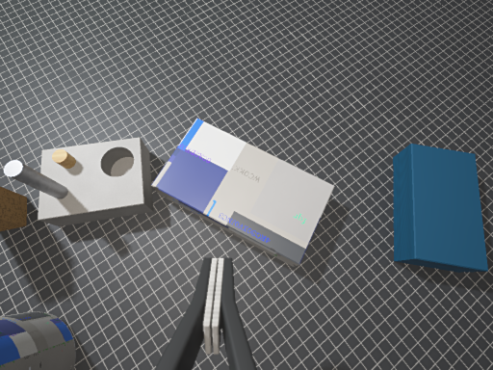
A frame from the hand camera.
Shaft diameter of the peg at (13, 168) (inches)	0.4
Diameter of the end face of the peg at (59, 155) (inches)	0.5
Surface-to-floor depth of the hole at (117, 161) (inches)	0.8
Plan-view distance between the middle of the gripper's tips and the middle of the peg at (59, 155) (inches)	6.4
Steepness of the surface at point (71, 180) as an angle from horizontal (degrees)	0
